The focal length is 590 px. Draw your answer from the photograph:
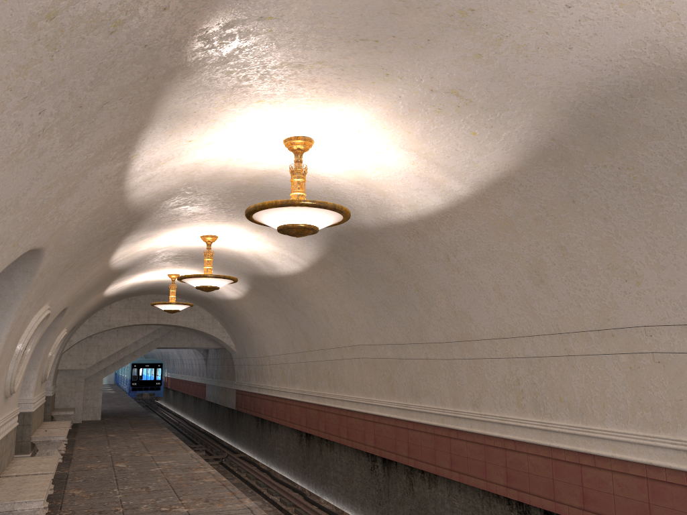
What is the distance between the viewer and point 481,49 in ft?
13.3

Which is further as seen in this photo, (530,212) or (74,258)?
(74,258)

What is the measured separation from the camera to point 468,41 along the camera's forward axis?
13.0 feet

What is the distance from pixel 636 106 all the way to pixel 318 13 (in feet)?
7.34

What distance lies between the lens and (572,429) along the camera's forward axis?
609cm

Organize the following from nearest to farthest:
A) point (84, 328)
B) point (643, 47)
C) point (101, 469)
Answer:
1. point (643, 47)
2. point (101, 469)
3. point (84, 328)

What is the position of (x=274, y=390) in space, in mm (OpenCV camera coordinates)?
(-1871, 3588, 16028)

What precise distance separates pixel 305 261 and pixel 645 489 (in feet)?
20.6

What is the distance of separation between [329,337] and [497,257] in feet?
19.6

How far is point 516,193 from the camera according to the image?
18.1 ft

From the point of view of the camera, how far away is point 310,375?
43.9ft

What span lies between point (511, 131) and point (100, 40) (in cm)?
331

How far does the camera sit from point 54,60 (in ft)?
8.11

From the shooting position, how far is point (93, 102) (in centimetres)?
320

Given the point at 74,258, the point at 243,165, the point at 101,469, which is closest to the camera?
the point at 243,165

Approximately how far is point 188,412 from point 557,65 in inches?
1154

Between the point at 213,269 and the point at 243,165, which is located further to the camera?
the point at 213,269

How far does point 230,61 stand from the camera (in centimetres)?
380

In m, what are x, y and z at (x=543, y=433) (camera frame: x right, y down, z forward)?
(2.18, 1.92, 6.48)

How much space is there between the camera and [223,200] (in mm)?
7854

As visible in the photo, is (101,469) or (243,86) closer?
(243,86)

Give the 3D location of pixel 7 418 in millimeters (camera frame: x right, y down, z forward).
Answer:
(-4345, 2084, 7684)

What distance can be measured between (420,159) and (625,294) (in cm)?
222
